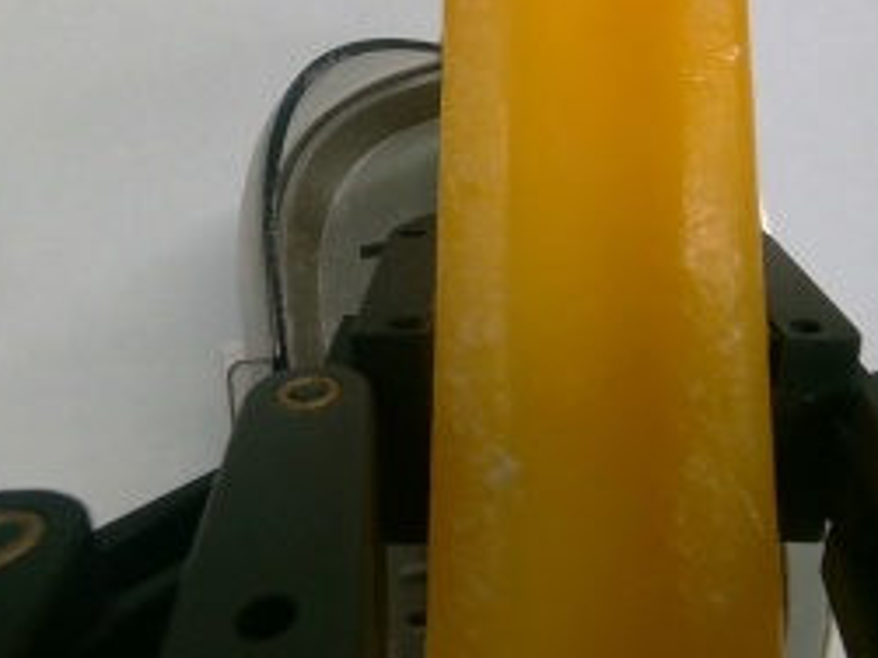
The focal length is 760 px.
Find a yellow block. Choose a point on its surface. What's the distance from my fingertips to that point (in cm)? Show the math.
Where the fingertips would meet: at (558, 261), depth ≈ 10.8 cm
Yellow block: at (603, 600), depth ≈ 7.0 cm
Forward = object depth - fingertip depth = 7.0 - 10.8 = -3.8 cm
Right of the fingertips ≈ 0.3 cm
Down from the fingertips ≈ 3.3 cm
Total distance = √(forward² + right² + down²) = √((-3.8)² + 0.3² + 3.3²) = 5.0 cm
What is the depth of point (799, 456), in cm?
8.4
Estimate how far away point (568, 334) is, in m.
0.074
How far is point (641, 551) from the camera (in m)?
0.070
